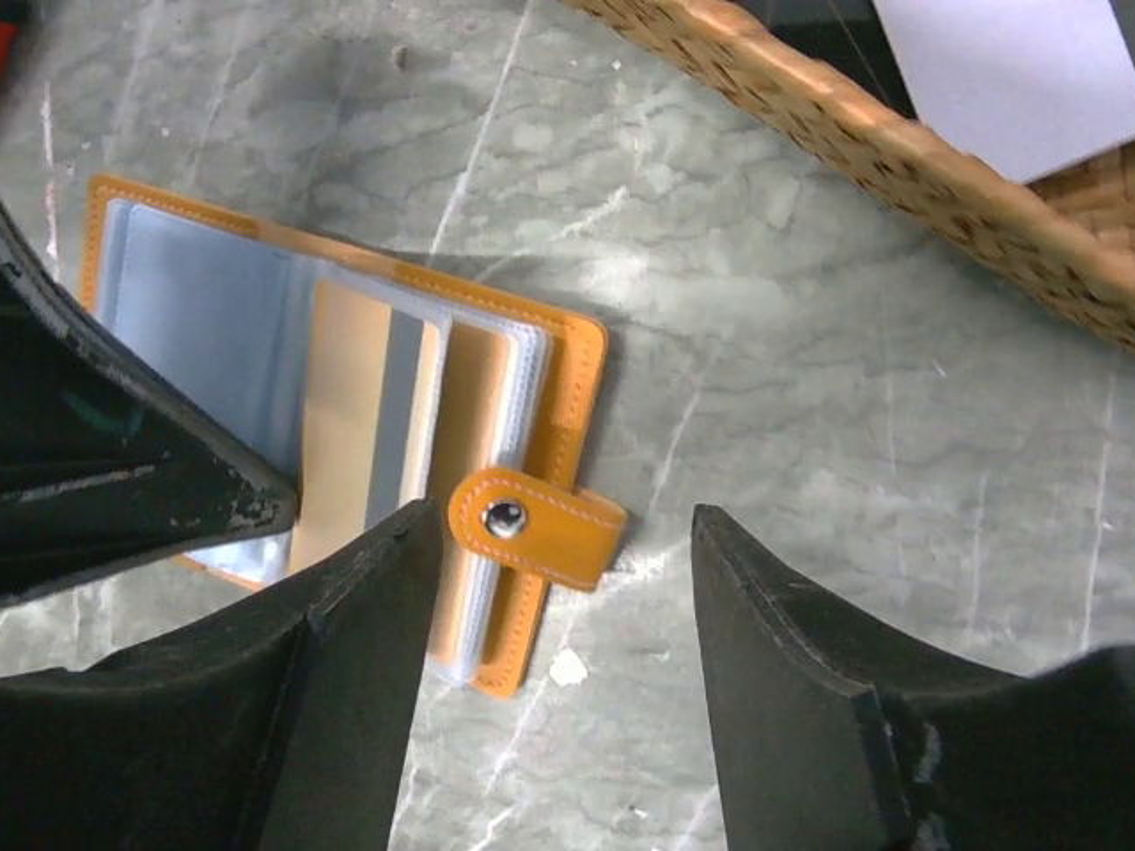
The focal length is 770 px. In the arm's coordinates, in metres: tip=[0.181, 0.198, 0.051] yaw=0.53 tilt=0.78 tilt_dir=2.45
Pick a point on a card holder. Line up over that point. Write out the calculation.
Card holder: pixel (532, 527)
Going straight down, the gripper lands at: (625, 475)
Offset right in the picture ≈ -0.016 m
Offset up in the picture ≈ -0.009 m
Picture right, in the arm's axes = (cos(yaw), sin(yaw)) = (cos(0.53), sin(0.53)) = (0.863, 0.506)
Picture up, in the arm's axes = (-sin(yaw), cos(yaw)) = (-0.506, 0.863)
Move = offset right × picture right + offset up × picture up = -0.016 × (0.863, 0.506) + (-0.009) × (-0.506, 0.863) = (-0.009, -0.016) m
Target = tip + move = (0.181, 0.198) + (-0.009, -0.016) = (0.172, 0.182) m
Distance to move = √((-0.009)² + (-0.016)²) = 0.018 m
Lined up to begin with (within 0.02 m)? 0.018 < 0.02, so yes
